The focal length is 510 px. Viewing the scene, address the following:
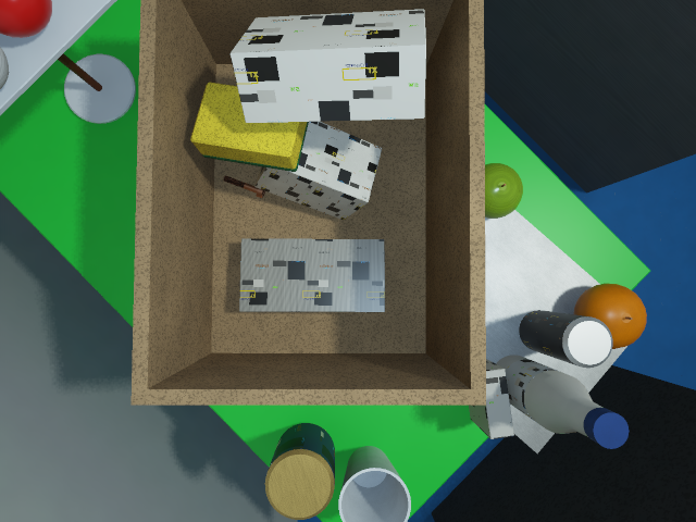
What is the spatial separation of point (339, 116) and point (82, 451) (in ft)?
1.832

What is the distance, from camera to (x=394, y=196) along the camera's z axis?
25.83 inches

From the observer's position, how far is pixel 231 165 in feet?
2.142

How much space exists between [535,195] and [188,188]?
1.427ft

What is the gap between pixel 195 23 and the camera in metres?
0.555

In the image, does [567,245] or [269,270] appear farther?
[567,245]

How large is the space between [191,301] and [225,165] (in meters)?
0.195

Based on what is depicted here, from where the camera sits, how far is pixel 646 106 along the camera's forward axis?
91.6 centimetres

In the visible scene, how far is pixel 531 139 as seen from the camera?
1313mm

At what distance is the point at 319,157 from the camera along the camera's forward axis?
55.1cm

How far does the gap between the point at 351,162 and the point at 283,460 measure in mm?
330

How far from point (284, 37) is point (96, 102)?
337mm

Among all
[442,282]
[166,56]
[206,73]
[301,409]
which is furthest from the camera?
[301,409]

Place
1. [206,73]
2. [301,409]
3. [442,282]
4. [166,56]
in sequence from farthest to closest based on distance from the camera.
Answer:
[301,409] → [206,73] → [442,282] → [166,56]

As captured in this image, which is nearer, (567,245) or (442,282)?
(442,282)

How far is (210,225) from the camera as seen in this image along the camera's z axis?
633 mm

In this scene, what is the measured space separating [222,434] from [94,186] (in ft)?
2.054

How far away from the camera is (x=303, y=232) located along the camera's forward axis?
0.651 meters

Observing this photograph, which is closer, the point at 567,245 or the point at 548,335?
the point at 548,335

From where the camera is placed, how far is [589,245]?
2.177 feet

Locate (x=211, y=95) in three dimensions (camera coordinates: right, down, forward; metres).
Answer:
(-0.137, -0.167, 0.509)

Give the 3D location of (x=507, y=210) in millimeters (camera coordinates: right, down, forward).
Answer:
(192, -61, 611)

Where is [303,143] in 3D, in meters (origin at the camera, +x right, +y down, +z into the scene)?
(-0.048, -0.128, 0.547)
